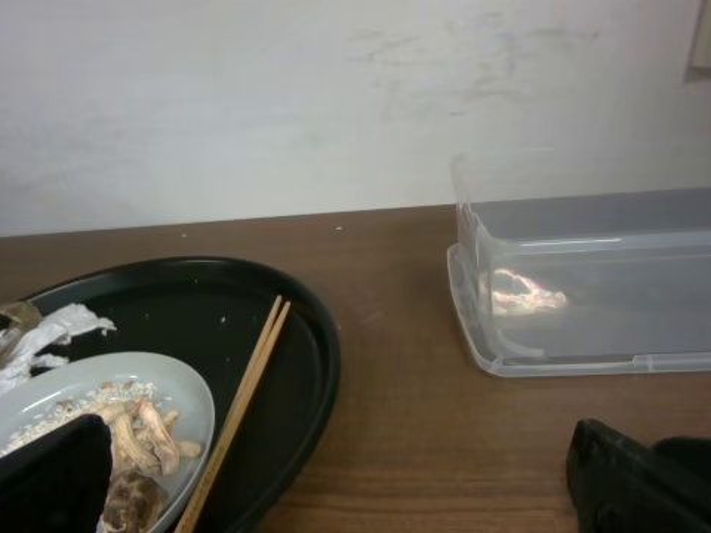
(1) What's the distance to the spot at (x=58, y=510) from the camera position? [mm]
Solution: 78mm
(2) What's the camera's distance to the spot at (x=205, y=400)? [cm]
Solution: 31.8cm
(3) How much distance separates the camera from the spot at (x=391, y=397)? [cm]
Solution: 33.6cm
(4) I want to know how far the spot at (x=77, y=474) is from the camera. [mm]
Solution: 82mm
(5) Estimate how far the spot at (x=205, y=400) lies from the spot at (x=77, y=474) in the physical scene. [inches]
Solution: 9.7in
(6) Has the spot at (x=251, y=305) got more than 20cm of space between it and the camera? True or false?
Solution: True
